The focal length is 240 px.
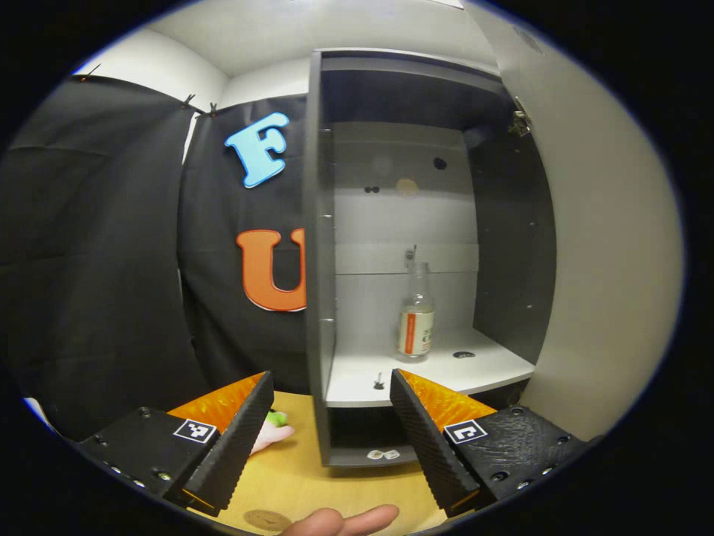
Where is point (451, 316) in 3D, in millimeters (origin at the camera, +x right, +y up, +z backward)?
(225, -130, -524)

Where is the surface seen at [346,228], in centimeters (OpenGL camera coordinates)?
(-2.3, 9.7, -51.5)

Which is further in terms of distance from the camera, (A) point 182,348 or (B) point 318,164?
(A) point 182,348

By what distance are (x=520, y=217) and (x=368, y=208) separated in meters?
0.318

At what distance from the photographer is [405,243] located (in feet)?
1.692

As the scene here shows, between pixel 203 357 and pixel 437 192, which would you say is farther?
pixel 203 357

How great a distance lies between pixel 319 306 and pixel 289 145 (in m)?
0.723

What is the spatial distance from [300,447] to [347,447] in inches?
7.45

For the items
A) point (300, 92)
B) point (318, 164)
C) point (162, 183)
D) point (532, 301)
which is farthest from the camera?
point (300, 92)

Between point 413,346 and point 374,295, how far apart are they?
0.607 feet

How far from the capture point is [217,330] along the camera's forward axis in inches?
28.06

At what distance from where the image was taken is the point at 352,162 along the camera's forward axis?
50.5 cm

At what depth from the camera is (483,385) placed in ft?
0.862

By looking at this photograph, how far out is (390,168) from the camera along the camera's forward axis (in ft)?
1.661

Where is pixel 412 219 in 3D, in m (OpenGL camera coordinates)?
(0.125, 0.123, -0.513)

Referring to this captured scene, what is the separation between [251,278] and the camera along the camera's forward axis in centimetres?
69.8

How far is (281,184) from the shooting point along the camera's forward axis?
0.704 meters

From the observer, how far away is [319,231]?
0.819 ft

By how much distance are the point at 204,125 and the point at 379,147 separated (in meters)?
0.783

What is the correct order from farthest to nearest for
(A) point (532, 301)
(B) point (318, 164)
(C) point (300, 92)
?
1. (C) point (300, 92)
2. (A) point (532, 301)
3. (B) point (318, 164)

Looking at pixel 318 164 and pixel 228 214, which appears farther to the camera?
pixel 228 214

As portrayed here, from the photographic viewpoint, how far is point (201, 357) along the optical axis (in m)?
0.712

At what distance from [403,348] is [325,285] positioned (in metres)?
0.193
